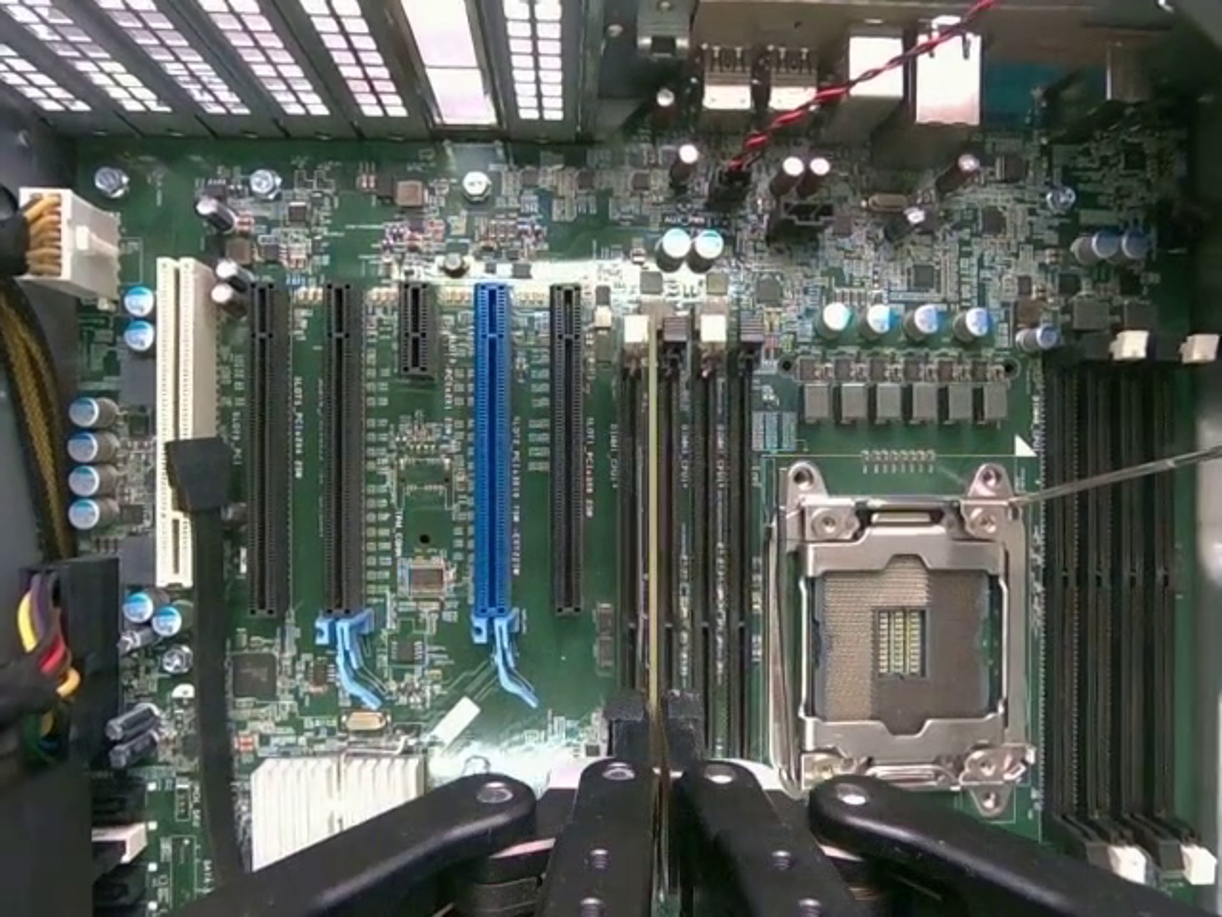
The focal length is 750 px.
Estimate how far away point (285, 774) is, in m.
0.201
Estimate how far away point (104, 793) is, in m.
0.205
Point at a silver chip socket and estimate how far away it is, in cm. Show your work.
Location: (898, 623)
Opposite edges: (794, 640), (1025, 633)
Span in pixels = sqrt((1025 - 794)^2 + (640 - 633)^2) = 231 px
Actual span: about 6.9 cm
Depth = focal length * actual span / span in pixels = 750 * 6.9 / 231 = 22.4 cm
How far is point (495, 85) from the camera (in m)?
0.183
